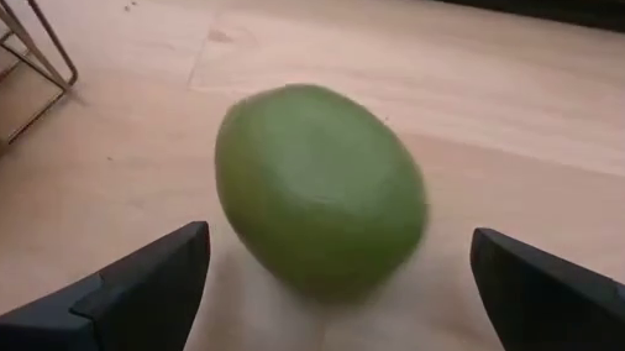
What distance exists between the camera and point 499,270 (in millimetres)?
93

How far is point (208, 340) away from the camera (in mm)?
113

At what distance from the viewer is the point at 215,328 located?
11.5cm

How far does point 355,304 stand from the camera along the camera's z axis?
0.117 meters

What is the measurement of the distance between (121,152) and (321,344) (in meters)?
0.091

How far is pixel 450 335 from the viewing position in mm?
113

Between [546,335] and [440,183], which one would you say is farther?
[440,183]

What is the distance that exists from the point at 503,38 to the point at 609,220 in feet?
0.244

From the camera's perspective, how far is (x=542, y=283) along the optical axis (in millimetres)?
80

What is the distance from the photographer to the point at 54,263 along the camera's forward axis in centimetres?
12.2

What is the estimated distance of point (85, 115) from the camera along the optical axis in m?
0.143

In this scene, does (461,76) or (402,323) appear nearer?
(402,323)

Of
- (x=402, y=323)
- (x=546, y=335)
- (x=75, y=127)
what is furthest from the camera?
(x=75, y=127)

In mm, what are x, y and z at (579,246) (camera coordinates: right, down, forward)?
(82, 22, 122)

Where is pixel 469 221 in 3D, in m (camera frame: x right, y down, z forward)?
(0.049, 0.014, 0.126)

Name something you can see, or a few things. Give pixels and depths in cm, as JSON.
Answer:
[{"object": "green lime", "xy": [320, 188], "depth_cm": 9.4}]

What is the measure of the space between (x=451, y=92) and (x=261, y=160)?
0.081 meters

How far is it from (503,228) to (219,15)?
0.429 ft
